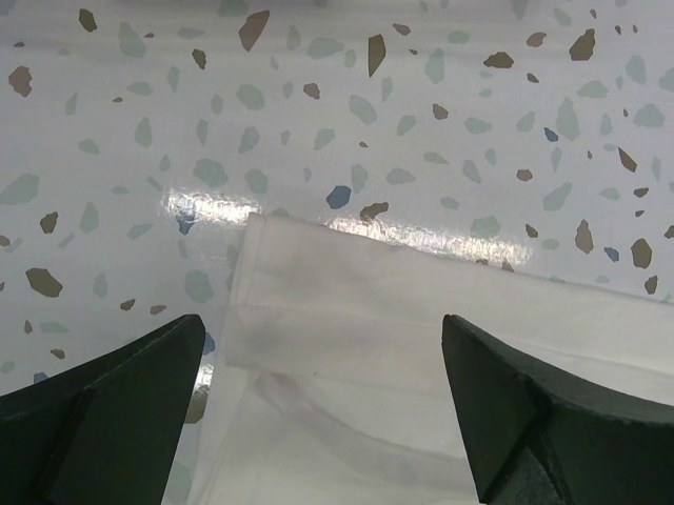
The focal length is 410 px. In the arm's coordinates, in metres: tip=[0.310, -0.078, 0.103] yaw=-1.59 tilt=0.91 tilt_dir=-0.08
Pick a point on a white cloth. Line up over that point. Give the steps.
White cloth: at (340, 416)
Spot straight below the gripper: (315, 308)
Gap right in the image ≈ 0.014 m
Gap up in the image ≈ -0.063 m
Image right, in the arm's axes = (cos(yaw), sin(yaw)) = (cos(-1.59), sin(-1.59)) = (-0.019, -1.000)
Image up, in the arm's axes = (-sin(yaw), cos(yaw)) = (1.000, -0.019)
Move = gap right · image right + gap up · image up = 0.014 · (-0.019, -1.000) + (-0.063) · (1.000, -0.019) = (-0.063, -0.013) m
New position = tip + move = (0.310, -0.078) + (-0.063, -0.013) = (0.247, -0.091) m
Distance to move = √((-0.063)² + (-0.013)²) = 0.064 m
Lined up to begin with (within 0.02 m)? 0.064 ≥ 0.02, so no
